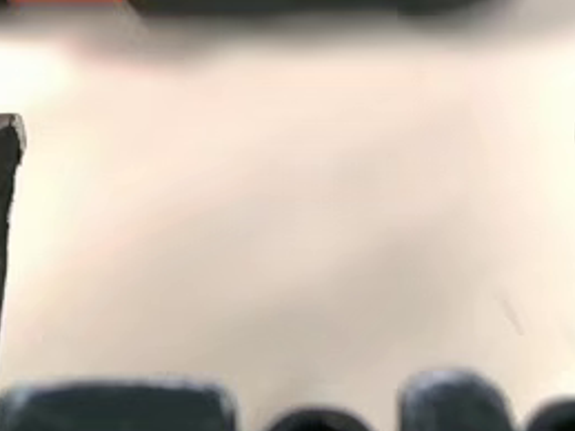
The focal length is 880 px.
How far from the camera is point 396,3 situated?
0.211 meters

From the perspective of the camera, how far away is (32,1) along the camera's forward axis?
212mm

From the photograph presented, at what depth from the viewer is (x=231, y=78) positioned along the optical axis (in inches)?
7.74

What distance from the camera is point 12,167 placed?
0.099 meters

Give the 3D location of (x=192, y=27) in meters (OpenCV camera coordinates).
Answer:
(-0.023, -0.046, 0.207)

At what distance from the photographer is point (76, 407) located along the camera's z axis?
0.177 ft

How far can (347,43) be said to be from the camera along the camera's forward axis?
0.678ft

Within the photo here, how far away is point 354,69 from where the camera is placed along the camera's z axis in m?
0.201

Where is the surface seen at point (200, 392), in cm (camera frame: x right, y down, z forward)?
(-0.5, 1.1, 5.6)

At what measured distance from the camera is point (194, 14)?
20.5cm

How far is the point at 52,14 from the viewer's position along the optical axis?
0.209 meters
